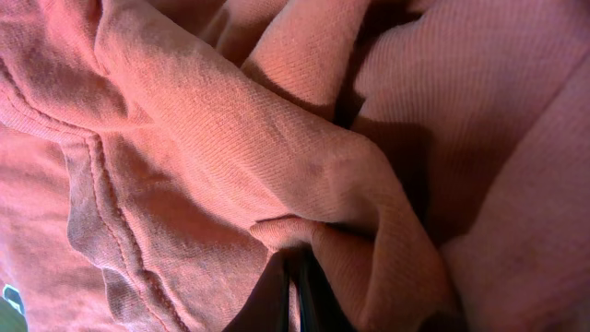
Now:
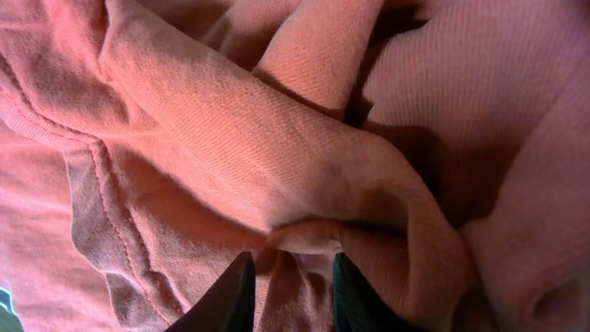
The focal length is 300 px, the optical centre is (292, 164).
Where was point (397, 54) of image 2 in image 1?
[394, 41]
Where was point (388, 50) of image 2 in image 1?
[384, 36]
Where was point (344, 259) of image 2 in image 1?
on the gripper
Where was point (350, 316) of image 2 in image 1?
on the gripper
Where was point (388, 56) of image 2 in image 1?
[385, 43]
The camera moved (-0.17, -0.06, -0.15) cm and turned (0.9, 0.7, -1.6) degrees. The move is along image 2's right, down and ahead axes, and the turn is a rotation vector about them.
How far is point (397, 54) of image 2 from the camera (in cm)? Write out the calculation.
In image 1: (394, 41)
Lens distortion: small
Corrected for the turn = (394, 41) rotated by (-0.9, -0.7, 1.6) degrees = (393, 50)
Shift in x = 393 - 397 = -4 px, too small to triangulate
Depth ≈ 7.6 cm
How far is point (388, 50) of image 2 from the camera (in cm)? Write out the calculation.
In image 1: (384, 36)
Lens distortion: small
Corrected for the turn = (384, 36) rotated by (-0.9, -0.7, 1.6) degrees = (383, 45)
Shift in x = 383 - 388 = -5 px, too small to triangulate
Depth ≈ 7.8 cm
